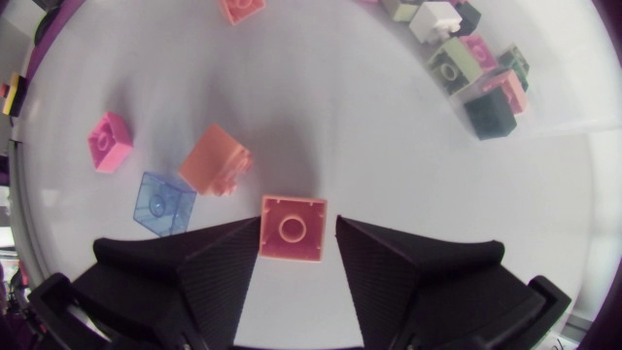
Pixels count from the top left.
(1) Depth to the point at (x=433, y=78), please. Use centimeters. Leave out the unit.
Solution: 13.7
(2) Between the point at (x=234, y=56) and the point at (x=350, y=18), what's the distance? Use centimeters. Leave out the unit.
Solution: 9.2
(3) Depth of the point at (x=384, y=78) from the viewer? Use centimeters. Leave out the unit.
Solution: 13.6
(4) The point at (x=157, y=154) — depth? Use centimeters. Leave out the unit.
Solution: 13.0
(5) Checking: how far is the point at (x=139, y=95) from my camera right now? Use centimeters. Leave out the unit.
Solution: 13.5
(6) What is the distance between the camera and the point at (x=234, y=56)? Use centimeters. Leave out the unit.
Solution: 13.7
